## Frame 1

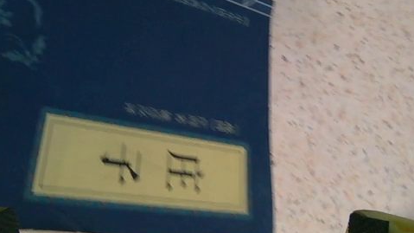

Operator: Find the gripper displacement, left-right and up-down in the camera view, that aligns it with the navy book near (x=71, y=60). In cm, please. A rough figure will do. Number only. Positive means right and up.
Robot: [-5, 2]
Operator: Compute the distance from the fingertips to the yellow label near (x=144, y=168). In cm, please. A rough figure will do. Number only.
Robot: 5
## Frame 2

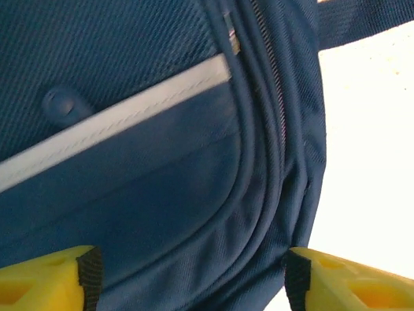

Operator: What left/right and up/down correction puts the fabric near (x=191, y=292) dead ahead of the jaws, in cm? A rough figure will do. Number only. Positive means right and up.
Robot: [0, -3]
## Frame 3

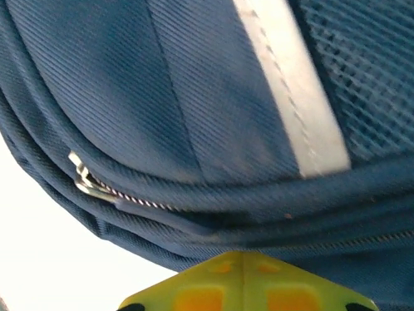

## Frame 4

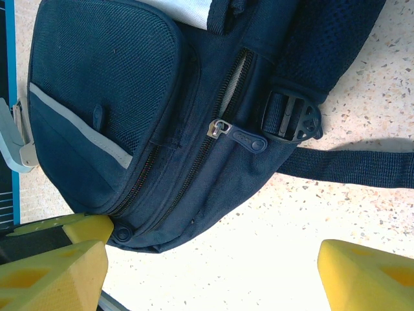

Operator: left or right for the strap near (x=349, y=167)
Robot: right
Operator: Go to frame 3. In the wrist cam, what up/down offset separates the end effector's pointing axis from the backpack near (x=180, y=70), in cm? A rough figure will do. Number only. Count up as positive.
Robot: 6
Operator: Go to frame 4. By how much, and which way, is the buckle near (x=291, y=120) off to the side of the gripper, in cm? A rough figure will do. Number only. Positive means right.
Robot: 5
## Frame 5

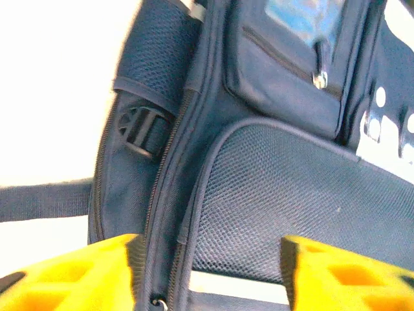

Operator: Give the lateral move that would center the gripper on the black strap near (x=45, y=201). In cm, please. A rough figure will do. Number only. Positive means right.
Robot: -12
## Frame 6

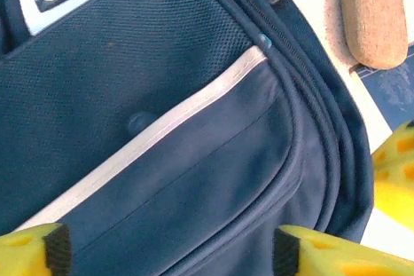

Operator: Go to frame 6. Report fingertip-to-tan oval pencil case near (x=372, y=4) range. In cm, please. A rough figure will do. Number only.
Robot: 38
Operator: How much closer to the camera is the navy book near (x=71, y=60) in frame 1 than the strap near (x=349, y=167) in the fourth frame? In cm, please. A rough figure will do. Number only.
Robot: 4
